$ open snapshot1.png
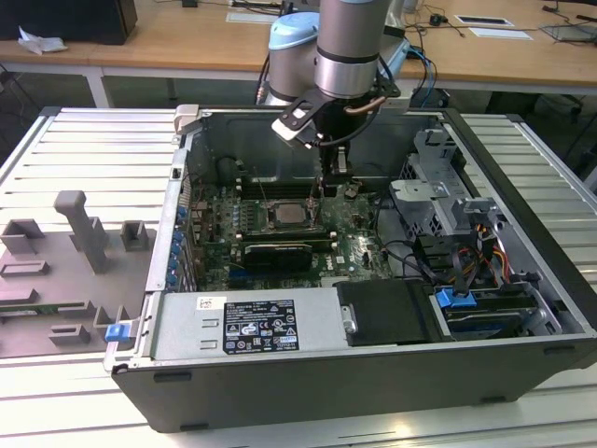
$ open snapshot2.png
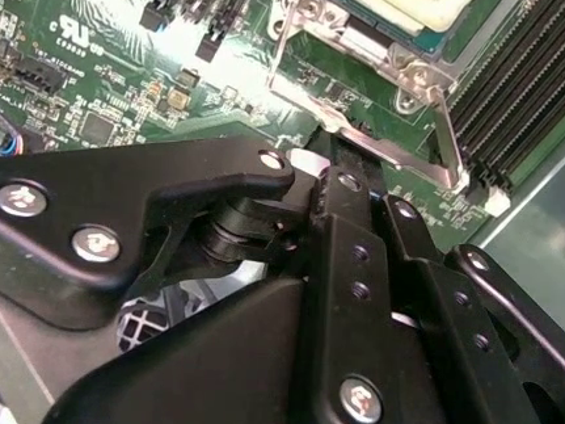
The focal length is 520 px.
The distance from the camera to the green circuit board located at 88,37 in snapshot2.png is nineteen centimetres.
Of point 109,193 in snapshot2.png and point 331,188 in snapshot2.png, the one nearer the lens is point 109,193 in snapshot2.png.
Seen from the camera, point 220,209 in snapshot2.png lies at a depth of eleven centimetres.
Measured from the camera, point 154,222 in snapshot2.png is nine centimetres away.
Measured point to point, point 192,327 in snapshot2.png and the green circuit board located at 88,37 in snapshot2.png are fifteen centimetres apart.
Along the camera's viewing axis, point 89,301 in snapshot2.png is seven centimetres out.
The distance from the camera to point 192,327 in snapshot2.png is seven centimetres.
